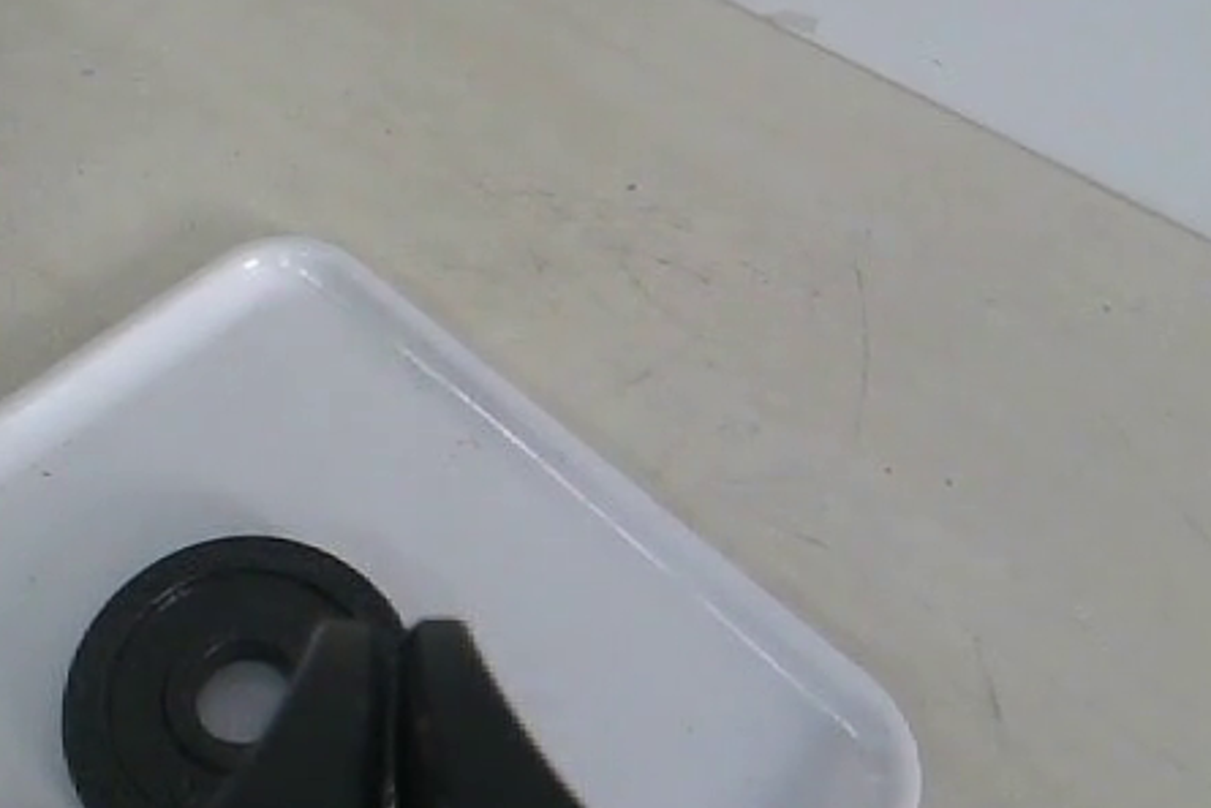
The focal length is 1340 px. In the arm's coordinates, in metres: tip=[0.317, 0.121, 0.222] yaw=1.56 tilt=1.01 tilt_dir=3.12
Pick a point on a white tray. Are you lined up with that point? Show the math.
White tray: at (635, 659)
Spot straight below the gripper: below the picture
Offset right in the picture ≈ 0.075 m
Offset up in the picture ≈ 0.115 m
Picture right, in the arm's axes = (cos(yaw), sin(yaw)) = (cos(1.56), sin(1.56)) = (0.011, 1.000)
Picture up, in the arm's axes = (-sin(yaw), cos(yaw)) = (-1.000, 0.011)
Move = offset right × picture right + offset up × picture up = 0.075 × (0.011, 1.000) + 0.115 × (-1.000, 0.011) = (-0.114, 0.076) m
Target = tip + move = (0.317, 0.121) + (-0.114, 0.076) = (0.203, 0.197) m
Distance to move = √((-0.114)² + 0.076²) = 0.137 m
Lined up (within 0.02 m)? 0.137 ≥ 0.02, so no
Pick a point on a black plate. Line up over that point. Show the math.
Black plate: at (159, 714)
Spot straight below the gripper: below the picture
Offset right in the picture ≈ -0.054 m
Offset up in the picture ≈ 0.090 m
Picture right, in the arm's axes = (cos(yaw), sin(yaw)) = (cos(1.56), sin(1.56)) = (0.011, 1.000)
Picture up, in the arm's axes = (-sin(yaw), cos(yaw)) = (-1.000, 0.011)
Move = offset right × picture right + offset up × picture up = -0.054 × (0.011, 1.000) + 0.090 × (-1.000, 0.011) = (-0.091, -0.053) m
Target = tip + move = (0.317, 0.121) + (-0.091, -0.053) = (0.226, 0.068) m
Distance to move = √((-0.091)² + (-0.053)²) = 0.105 m
Lined up before the move (within 0.02 m)? 0.105 ≥ 0.02, so no
